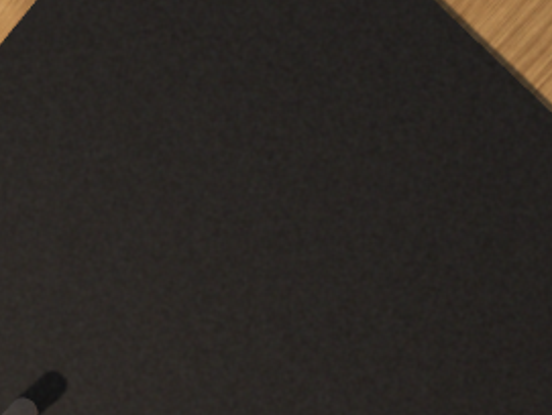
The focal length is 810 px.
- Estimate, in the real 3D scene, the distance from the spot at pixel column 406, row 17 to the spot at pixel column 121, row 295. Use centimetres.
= 20.2
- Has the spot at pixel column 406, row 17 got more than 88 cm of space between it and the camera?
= no
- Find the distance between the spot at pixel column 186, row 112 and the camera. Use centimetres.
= 40.5
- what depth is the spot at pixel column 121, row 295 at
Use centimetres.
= 42.3
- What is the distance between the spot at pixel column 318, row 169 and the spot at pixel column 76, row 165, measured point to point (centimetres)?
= 12.5
